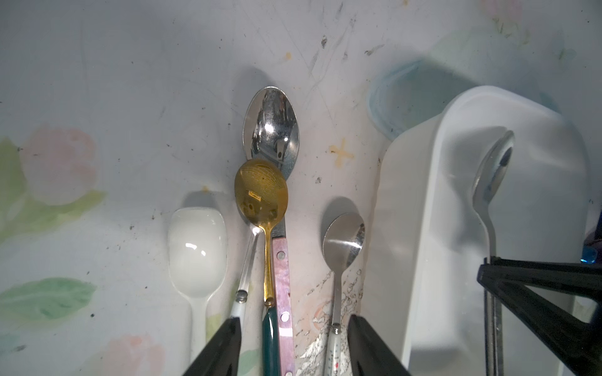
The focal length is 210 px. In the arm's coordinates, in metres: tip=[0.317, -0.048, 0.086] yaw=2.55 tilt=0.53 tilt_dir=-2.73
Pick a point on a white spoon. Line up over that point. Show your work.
White spoon: at (197, 254)
Going straight down, the gripper lands at: (270, 266)
Error right in the image ~ -0.049 m
Error up in the image ~ 0.013 m
Image right, in the arm's axes = (cos(yaw), sin(yaw)) = (cos(2.55), sin(2.55)) = (-0.830, 0.558)
Image up, in the arm's axes = (-sin(yaw), cos(yaw)) = (-0.558, -0.830)
Move = error right * image right + error up * image up = -0.049 * (-0.830, 0.558) + 0.013 * (-0.558, -0.830) = (0.033, -0.038) m
New position = tip + move = (0.317, -0.048) + (0.033, -0.038) = (0.350, -0.086) m
Length of the move = sqrt(0.033**2 + (-0.038)**2) = 0.050 m
Lined up before moving (within 0.02 m)? 0.050 >= 0.02, so no
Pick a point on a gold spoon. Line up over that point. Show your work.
Gold spoon: at (260, 192)
Going straight down, the gripper lands at: (270, 266)
Error right in the image ~ -0.008 m
Error up in the image ~ 0.051 m
Image right, in the arm's axes = (cos(yaw), sin(yaw)) = (cos(2.55), sin(2.55)) = (-0.830, 0.558)
Image up, in the arm's axes = (-sin(yaw), cos(yaw)) = (-0.558, -0.830)
Move = error right * image right + error up * image up = -0.008 * (-0.830, 0.558) + 0.051 * (-0.558, -0.830) = (-0.022, -0.047) m
New position = tip + move = (0.317, -0.048) + (-0.022, -0.047) = (0.295, -0.095) m
Length of the move = sqrt((-0.022)**2 + (-0.047)**2) = 0.052 m
Lined up before moving (within 0.02 m)? 0.052 >= 0.02, so no
